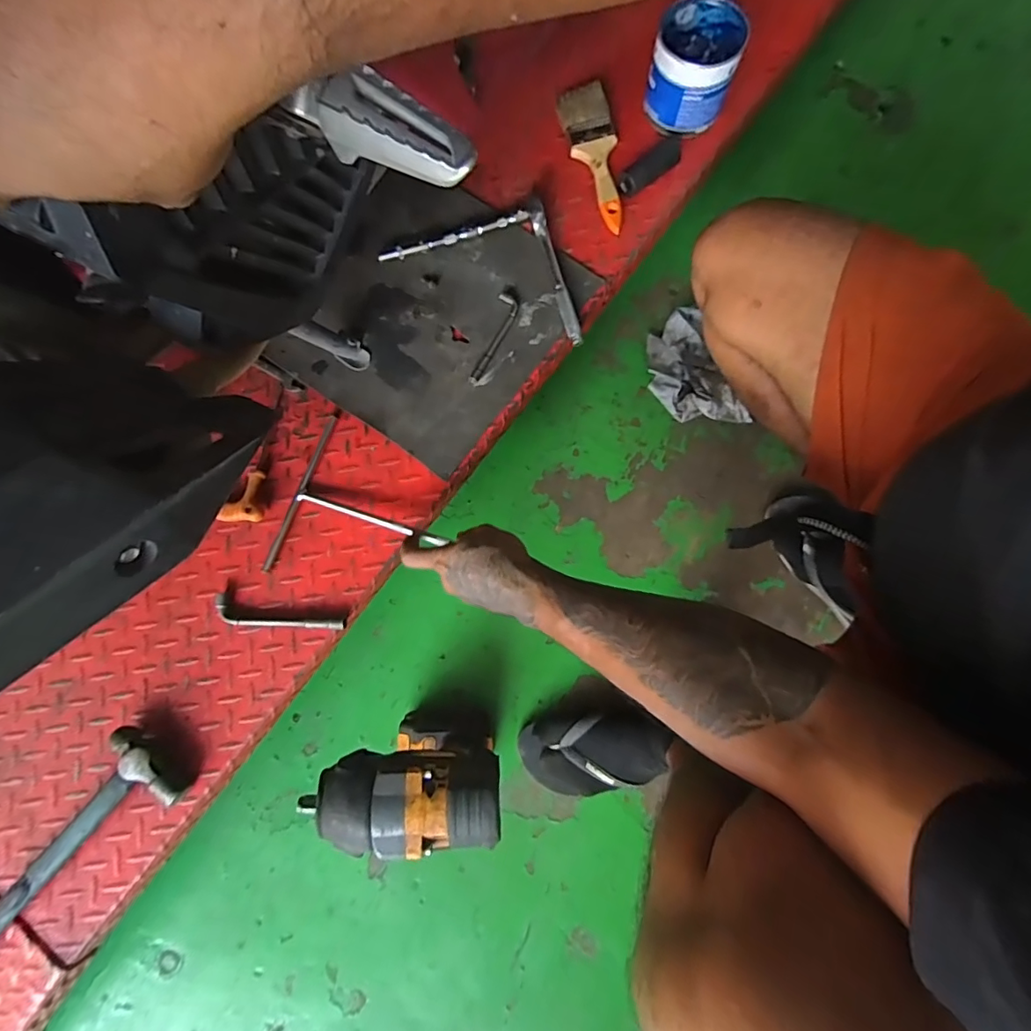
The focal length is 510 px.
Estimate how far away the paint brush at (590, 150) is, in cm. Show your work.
Opposite edges: (576, 86), (618, 234)
Real size across the line of sight: about 19.7 cm
Apparent size = sqrt((618 - 576)^2 + (234 - 86)^2) = 154 px
Depth = focal length * real size / apparent size = 510 * 19.7 / 154 = 65.2 cm
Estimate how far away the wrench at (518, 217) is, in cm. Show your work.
Opposite edges: (379, 254), (581, 342)
Real size across the line of sight: about 26.9 cm
Apparent size = sqrt((581 - 379)^2 + (342 - 254)^2) = 220 px
Depth = focal length * real size / apparent size = 510 * 26.9 / 220 = 62.4 cm
